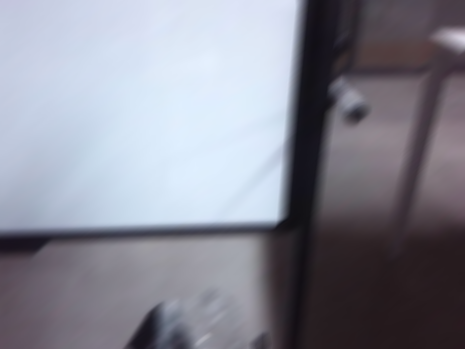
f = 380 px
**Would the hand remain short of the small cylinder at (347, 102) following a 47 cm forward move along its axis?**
no

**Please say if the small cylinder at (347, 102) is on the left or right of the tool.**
Right, as far as I can tell.

